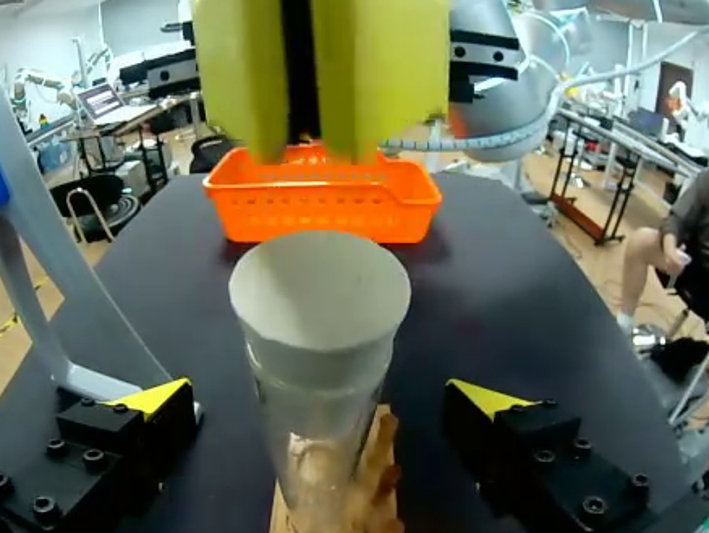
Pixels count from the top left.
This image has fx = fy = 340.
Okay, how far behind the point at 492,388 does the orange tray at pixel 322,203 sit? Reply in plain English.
The orange tray at pixel 322,203 is 12.3 centimetres farther back.
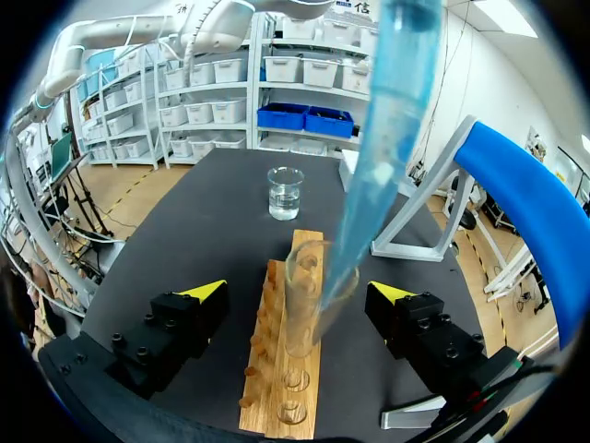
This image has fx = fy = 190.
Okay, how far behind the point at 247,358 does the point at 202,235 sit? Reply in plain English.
The point at 202,235 is 14.1 centimetres farther back.
